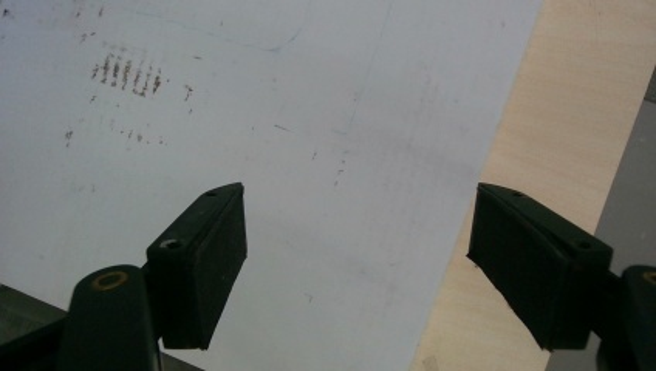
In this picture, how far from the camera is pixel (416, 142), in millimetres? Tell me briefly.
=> The camera is 297 millimetres from pixel (416, 142).
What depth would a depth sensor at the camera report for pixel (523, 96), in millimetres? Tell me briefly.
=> Somewhere near 306 millimetres.
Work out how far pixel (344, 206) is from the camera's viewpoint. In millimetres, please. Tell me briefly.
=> 302 millimetres or so.
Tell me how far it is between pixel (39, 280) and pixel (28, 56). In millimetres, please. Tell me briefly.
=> 224 millimetres or so.
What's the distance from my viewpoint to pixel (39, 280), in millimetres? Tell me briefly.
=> I'd say 330 millimetres.
